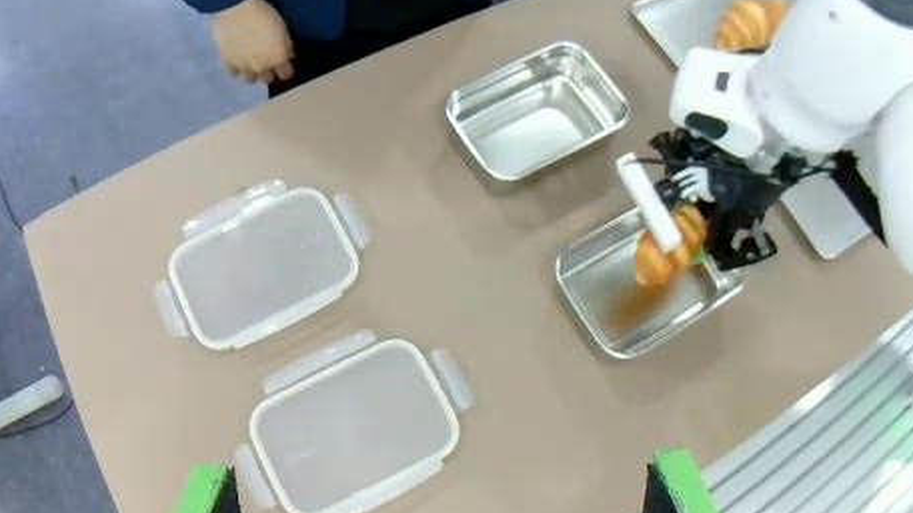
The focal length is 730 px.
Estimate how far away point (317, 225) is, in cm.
76.1
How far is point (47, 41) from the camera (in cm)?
191.6
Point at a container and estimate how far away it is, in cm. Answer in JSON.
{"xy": [353, 425], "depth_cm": 69.4}
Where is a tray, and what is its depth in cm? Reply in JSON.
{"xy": [625, 319], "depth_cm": 73.9}
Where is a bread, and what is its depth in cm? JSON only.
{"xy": [749, 25], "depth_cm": 84.2}
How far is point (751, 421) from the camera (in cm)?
70.6
